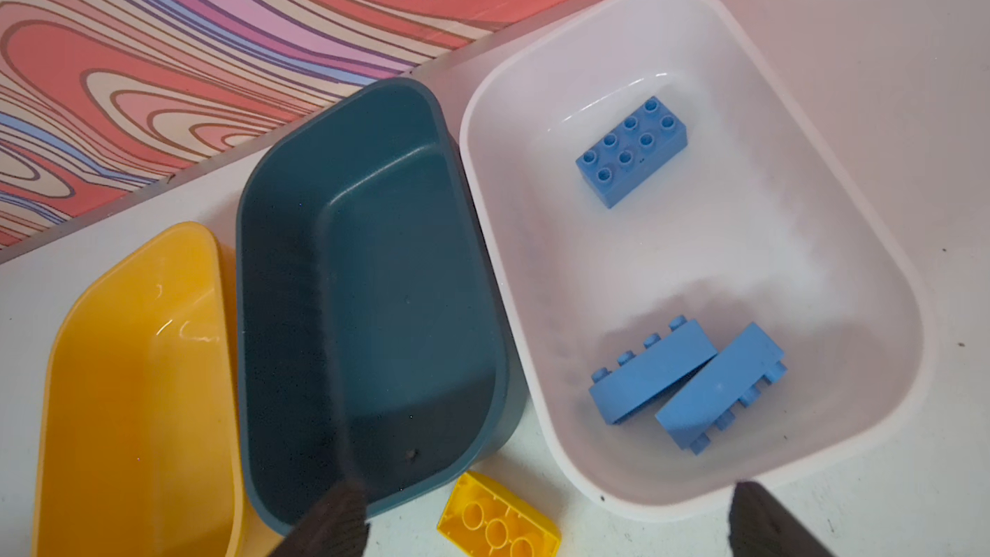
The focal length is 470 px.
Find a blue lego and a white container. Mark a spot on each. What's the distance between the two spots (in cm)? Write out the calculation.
Blue lego: pixel (648, 138), depth ~ 28.5 cm
White container: pixel (746, 237), depth ~ 26.7 cm
Difference in the image plane ~ 7.6 cm
Depth difference = 28.5 - 26.7 = 1.8 cm
Distance = sqrt(difference in the image plane**2 + depth difference**2) = sqrt(7.6**2 + 1.8**2) = 7.8 cm
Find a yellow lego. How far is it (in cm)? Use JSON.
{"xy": [504, 534], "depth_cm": 24.6}
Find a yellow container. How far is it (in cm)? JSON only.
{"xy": [150, 537], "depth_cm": 33.6}
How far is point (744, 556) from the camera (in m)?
0.089
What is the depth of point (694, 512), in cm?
18.1
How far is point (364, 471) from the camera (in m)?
0.299
